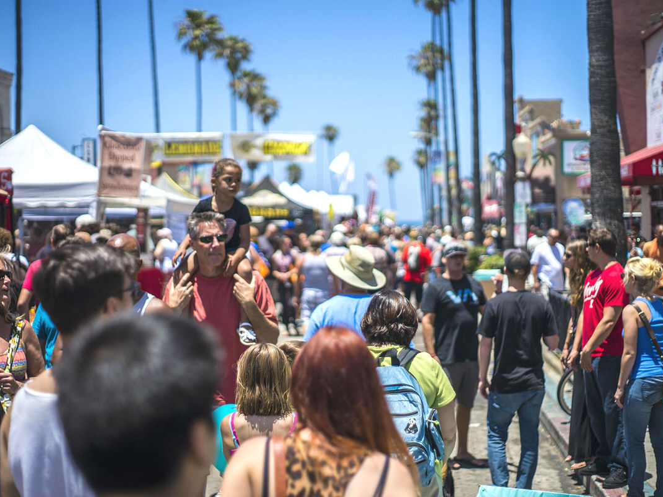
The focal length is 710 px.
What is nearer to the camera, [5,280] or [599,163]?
[5,280]

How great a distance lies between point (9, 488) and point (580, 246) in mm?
5146

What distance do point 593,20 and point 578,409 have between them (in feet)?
14.6

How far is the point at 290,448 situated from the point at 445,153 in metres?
44.3

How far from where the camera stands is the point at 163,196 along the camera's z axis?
17711 millimetres

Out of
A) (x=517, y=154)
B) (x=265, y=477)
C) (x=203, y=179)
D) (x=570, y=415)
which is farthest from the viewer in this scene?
(x=203, y=179)

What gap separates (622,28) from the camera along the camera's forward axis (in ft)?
52.5

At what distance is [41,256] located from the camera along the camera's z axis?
300 inches

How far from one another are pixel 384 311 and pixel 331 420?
1.67 m

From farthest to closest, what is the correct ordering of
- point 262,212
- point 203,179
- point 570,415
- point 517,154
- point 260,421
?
point 203,179 > point 262,212 > point 517,154 > point 570,415 > point 260,421

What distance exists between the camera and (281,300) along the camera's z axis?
14096 mm

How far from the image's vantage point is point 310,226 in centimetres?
3318

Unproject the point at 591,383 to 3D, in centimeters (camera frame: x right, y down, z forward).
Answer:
(214, 111, 590)

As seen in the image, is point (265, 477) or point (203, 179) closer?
point (265, 477)

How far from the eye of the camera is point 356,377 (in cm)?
207

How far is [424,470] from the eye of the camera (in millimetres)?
3121

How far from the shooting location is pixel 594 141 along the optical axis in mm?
8095

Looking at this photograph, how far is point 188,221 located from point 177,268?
31 centimetres

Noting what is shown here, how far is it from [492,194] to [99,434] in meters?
78.6

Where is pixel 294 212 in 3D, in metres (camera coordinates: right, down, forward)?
(-1.47, -1.40, 28.04)

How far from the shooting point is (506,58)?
62.9ft

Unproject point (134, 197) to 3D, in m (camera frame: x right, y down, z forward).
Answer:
(-3.55, -0.91, 12.86)

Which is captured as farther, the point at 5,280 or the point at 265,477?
the point at 5,280
